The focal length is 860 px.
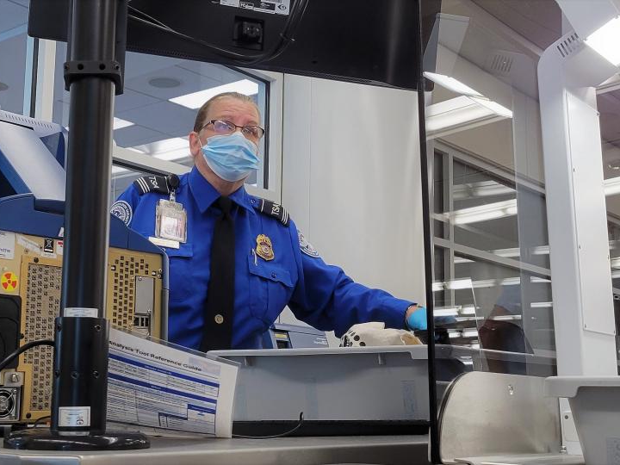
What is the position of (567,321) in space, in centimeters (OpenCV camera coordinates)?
(33, 11, 109)

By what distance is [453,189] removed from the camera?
40.2 inches

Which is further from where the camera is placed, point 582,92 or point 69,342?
point 582,92

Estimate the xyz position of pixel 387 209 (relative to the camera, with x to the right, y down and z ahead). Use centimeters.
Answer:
(44, -13, 486)

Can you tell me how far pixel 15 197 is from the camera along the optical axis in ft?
3.54

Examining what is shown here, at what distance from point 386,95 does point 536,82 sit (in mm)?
3813

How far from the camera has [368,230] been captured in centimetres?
480

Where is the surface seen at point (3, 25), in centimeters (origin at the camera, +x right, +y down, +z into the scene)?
(-145, -98, 407)

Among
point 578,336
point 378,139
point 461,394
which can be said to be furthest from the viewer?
point 378,139

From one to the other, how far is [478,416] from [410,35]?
0.61m

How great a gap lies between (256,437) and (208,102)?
1.41 m

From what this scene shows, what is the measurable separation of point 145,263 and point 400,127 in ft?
13.0

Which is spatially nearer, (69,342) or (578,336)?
(69,342)

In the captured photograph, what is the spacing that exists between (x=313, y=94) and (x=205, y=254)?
322 centimetres

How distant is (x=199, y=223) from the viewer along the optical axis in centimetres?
205

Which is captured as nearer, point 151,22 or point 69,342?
point 69,342

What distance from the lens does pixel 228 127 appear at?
92.3 inches

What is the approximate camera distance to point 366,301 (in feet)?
6.24

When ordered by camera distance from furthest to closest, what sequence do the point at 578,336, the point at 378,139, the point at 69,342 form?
the point at 378,139 > the point at 578,336 > the point at 69,342

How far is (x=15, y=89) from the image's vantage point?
3.97 m

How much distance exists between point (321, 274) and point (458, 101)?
3.27ft

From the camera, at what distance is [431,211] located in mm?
927

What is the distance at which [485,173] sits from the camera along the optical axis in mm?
1169
